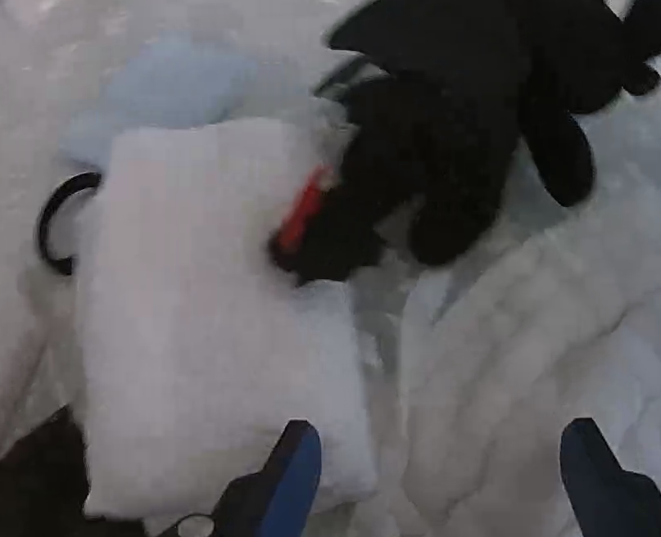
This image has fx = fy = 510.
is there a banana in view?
no, there's no banana in view.

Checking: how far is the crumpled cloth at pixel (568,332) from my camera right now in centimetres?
Around 13 cm.

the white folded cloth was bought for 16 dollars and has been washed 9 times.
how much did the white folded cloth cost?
16 dollars

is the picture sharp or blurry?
pretty blurry

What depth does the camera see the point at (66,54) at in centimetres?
Close to 27 cm.

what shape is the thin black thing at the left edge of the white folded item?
it's a curved arc, like part of a ring.

